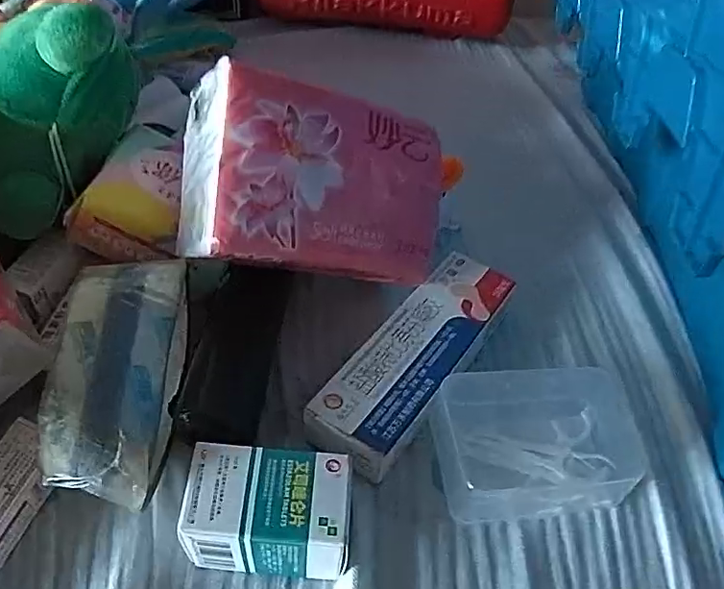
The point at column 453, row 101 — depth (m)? 0.515m
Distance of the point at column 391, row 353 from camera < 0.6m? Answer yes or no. yes
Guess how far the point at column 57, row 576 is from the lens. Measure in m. 0.192m
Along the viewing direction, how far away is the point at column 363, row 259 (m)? 0.258m
